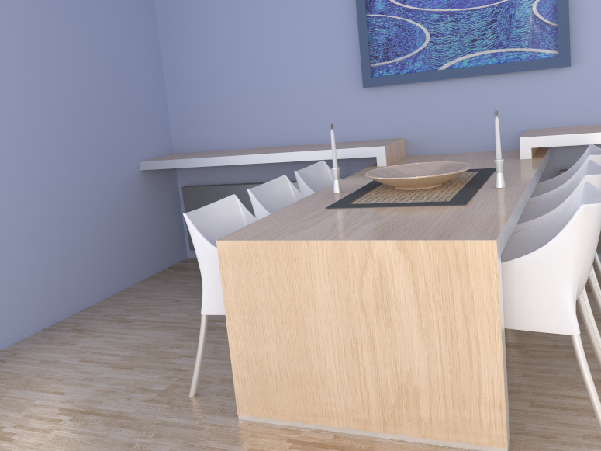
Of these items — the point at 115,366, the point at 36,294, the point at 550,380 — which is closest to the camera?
the point at 550,380

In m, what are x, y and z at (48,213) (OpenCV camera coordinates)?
(-1.52, -0.07, 4.07)

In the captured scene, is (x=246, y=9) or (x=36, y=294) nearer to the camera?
(x=36, y=294)

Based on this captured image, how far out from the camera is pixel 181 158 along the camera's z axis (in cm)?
478

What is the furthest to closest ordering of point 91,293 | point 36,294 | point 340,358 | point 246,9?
1. point 246,9
2. point 91,293
3. point 36,294
4. point 340,358

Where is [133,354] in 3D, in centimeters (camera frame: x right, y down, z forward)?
(-85, 66, 349)

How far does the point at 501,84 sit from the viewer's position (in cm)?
427

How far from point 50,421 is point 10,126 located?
180 cm

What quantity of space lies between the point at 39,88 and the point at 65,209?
29.3 inches

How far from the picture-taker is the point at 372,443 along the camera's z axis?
95.9 inches

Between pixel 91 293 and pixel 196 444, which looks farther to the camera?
pixel 91 293

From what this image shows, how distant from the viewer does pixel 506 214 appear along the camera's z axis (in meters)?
2.50

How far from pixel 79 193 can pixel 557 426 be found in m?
3.10

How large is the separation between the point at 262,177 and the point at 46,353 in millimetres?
2069

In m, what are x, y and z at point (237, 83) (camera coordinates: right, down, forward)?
(-0.46, -1.03, 4.96)

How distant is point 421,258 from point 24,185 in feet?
8.52

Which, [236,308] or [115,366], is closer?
[236,308]

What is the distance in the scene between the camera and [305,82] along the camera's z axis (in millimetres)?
4761

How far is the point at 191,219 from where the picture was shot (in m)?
2.88

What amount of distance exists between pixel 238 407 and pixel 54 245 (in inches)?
78.4

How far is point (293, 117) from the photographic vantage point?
191 inches

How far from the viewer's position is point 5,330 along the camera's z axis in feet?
12.3

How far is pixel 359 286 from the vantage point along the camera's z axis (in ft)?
7.78
